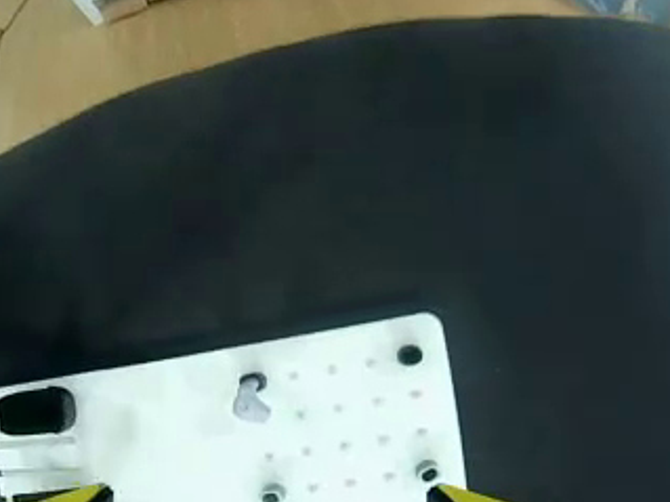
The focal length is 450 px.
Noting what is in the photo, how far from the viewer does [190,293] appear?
241 millimetres

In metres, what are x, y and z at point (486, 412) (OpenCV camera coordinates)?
(0.082, 0.082, 0.215)

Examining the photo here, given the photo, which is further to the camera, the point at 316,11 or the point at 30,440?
the point at 316,11

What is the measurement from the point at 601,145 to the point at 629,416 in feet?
0.56

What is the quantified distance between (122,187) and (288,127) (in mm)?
112

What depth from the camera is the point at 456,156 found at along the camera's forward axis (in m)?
0.25

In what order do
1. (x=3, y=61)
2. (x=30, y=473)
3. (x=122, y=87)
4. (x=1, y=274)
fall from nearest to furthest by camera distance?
(x=30, y=473) → (x=1, y=274) → (x=122, y=87) → (x=3, y=61)

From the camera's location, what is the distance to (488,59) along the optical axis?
0.27 metres

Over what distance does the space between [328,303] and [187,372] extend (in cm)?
8.4

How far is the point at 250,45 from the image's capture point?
1202 millimetres

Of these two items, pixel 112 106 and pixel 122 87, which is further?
pixel 122 87

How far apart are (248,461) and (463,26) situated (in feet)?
1.03

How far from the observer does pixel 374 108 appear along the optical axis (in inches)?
10.43

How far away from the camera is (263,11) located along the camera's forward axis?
1.24 meters

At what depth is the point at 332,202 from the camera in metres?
0.25

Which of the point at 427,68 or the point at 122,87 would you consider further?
the point at 122,87

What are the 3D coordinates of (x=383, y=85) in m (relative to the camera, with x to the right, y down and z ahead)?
(0.032, -0.107, 0.269)

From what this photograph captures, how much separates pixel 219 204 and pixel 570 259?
0.21 meters

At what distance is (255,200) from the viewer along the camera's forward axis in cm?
25.3

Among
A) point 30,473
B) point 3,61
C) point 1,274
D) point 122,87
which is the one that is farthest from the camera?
point 3,61

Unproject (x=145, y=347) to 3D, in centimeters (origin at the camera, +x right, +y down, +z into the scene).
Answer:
(-10.8, 5.3, 23.4)

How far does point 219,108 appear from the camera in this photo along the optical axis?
0.894ft

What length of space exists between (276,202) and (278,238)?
2.2 centimetres
